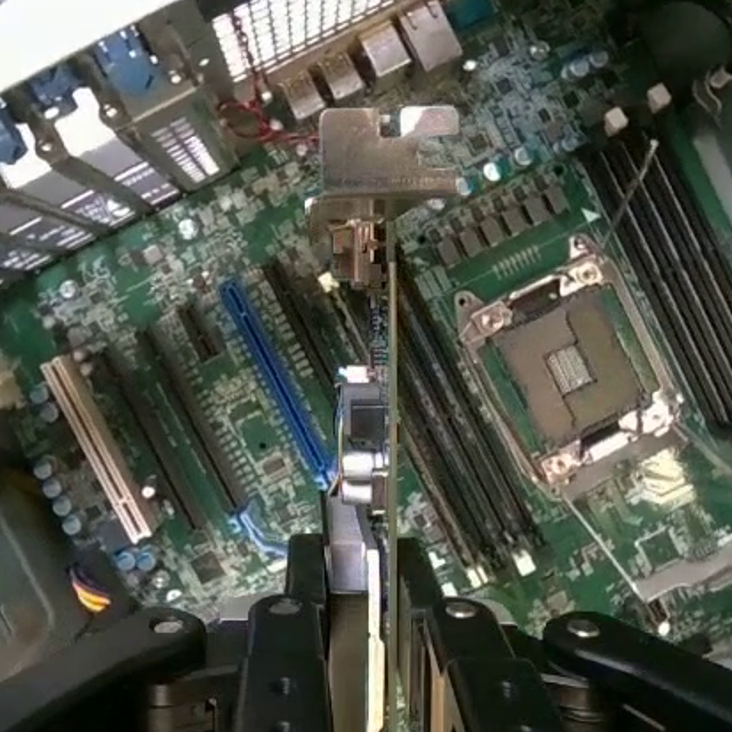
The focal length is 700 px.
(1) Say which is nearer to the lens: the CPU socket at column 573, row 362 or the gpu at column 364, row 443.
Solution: The gpu sits closer.
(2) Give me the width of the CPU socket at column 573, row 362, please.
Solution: I'd put it at 7.3 cm.
